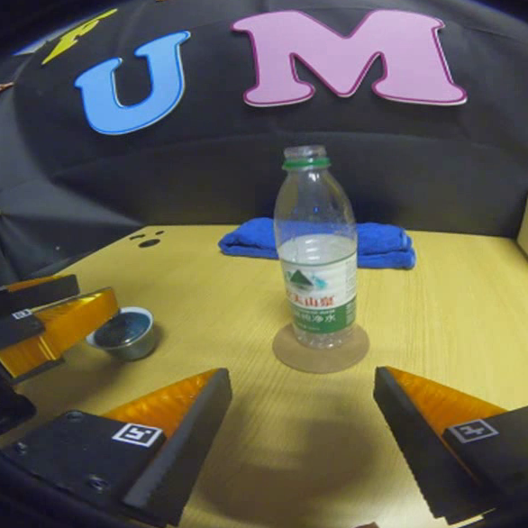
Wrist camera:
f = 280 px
Hey, how wide's the bottle? Answer in centimeters. 6.1
Could you check which is nearer to the camera, the blue towel or the bottle? bottle
